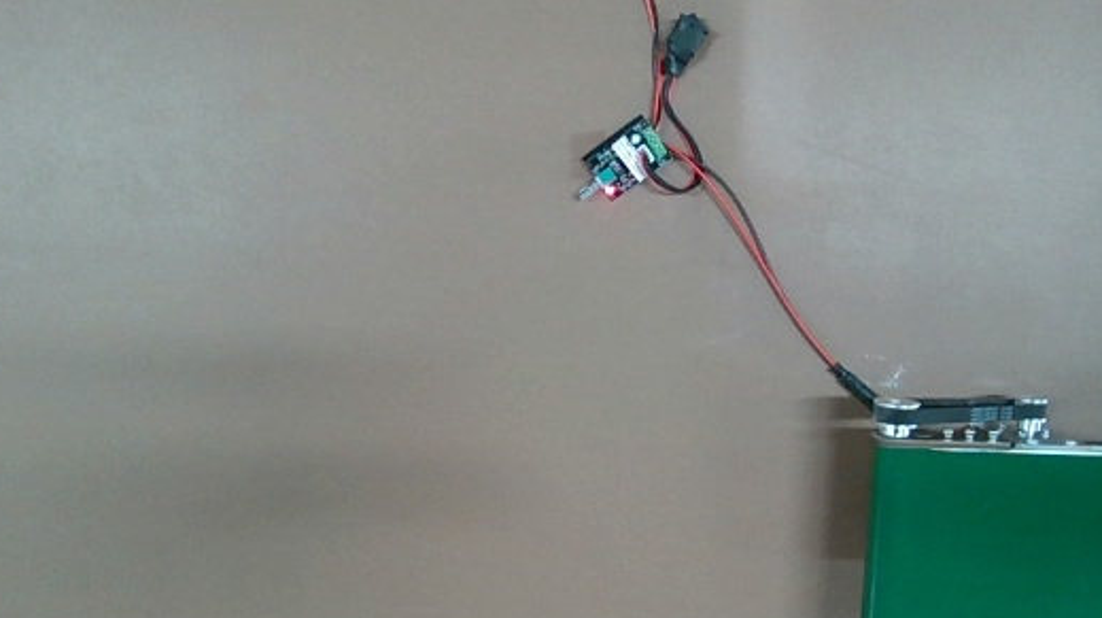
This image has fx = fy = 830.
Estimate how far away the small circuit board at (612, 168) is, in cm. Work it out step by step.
Real size: about 6.5 cm
Endpoints: (577, 195), (657, 135)
Size in pixels = sqrt((657 - 577)^2 + (195 - 135)^2) = 100 px
Depth = focal length * real size / size in pixels = 830 * 6.5 / 100 = 54.0 cm
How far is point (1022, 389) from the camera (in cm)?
57.1
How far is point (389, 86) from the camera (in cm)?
54.3
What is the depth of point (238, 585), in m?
0.587
